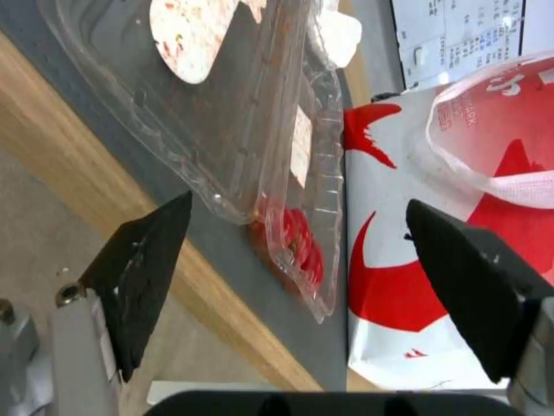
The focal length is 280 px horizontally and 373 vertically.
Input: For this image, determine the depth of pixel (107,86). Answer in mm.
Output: 100 millimeters
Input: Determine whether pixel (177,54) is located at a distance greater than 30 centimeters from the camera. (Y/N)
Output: N
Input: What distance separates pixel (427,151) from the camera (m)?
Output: 0.310 meters
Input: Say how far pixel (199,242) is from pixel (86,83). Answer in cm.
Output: 6.5 centimeters
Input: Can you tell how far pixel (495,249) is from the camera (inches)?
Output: 3.3 inches
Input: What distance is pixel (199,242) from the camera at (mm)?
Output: 133 millimeters
